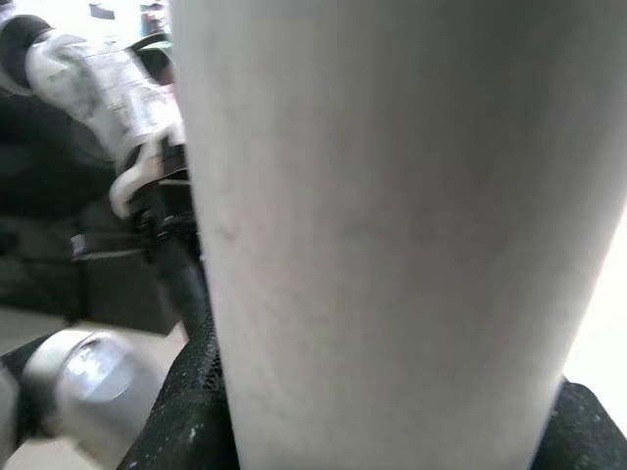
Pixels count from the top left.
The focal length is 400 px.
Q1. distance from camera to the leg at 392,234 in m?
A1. Somewhere near 0.047 m.

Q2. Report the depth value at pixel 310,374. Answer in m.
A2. The camera is 0.057 m from pixel 310,374.

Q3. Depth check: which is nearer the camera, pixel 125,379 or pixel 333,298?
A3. I'd say pixel 333,298.

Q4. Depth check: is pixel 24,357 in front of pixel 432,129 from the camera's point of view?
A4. No.

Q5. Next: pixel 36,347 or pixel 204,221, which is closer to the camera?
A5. Going with pixel 204,221.

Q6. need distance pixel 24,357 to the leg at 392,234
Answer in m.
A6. Estimated: 0.352 m.

